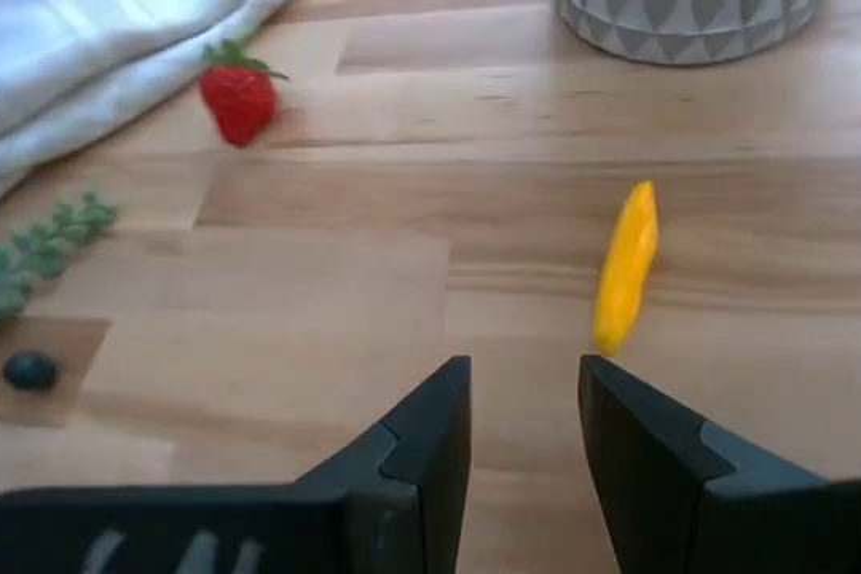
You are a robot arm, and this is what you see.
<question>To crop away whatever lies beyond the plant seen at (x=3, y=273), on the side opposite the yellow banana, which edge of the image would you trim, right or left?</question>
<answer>left</answer>
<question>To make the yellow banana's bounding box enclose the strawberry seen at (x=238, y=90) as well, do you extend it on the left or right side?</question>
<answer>left</answer>
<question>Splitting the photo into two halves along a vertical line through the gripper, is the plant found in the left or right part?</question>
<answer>left</answer>
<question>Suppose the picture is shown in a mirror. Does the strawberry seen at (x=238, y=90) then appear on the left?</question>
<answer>no</answer>
